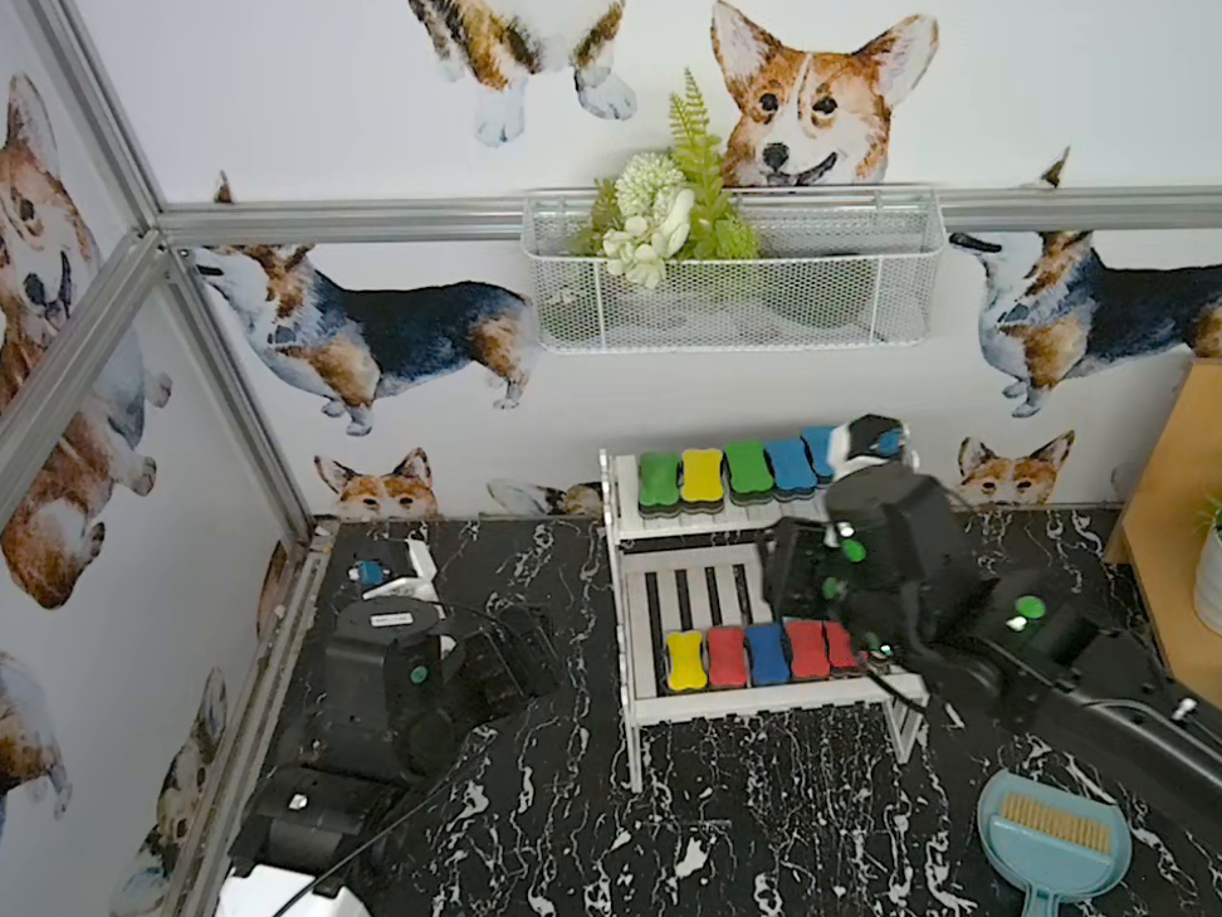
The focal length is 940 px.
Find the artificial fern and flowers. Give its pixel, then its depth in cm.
(658, 213), 80.5 cm
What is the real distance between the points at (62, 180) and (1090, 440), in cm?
115.0
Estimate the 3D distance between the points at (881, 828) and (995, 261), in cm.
61.9
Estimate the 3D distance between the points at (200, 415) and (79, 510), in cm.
26.5
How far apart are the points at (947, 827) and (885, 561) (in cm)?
50.5
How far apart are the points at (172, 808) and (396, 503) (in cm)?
47.2
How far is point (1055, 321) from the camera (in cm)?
107.8
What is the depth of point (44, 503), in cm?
78.7
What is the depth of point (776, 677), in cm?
90.2
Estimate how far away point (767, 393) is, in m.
1.14
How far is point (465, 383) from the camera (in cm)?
111.3
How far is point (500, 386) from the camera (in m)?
1.12
